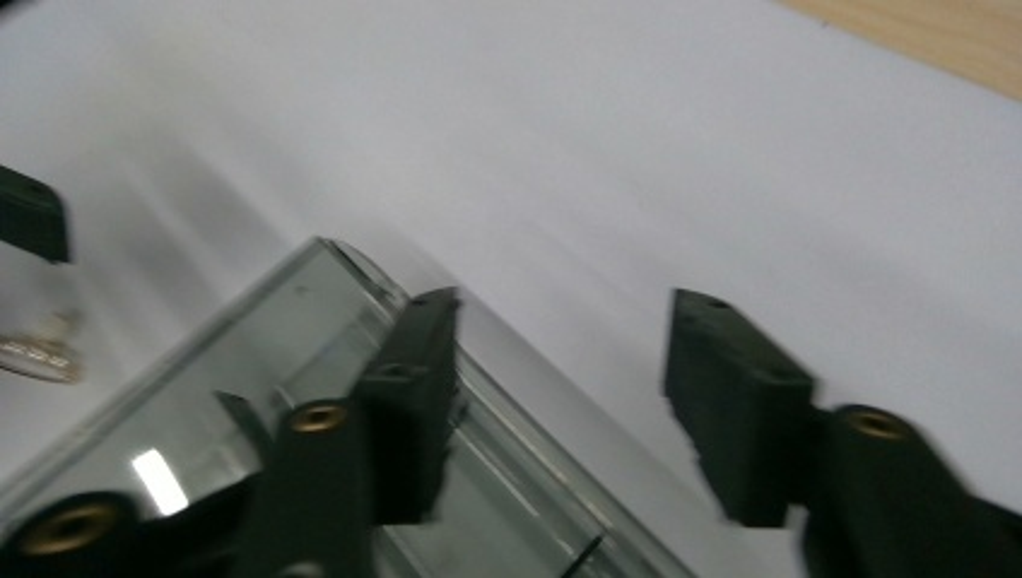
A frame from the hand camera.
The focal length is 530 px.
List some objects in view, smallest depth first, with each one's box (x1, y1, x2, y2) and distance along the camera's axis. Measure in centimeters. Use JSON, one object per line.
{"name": "small metal object", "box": [19, 503, 118, 556], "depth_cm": 6.7}
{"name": "small metal object", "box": [846, 412, 904, 441], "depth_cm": 8.5}
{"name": "small metal object", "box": [292, 405, 347, 434], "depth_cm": 8.7}
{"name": "clear glass container", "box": [0, 238, 692, 578], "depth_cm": 16.9}
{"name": "small metal object", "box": [0, 313, 82, 383], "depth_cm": 21.8}

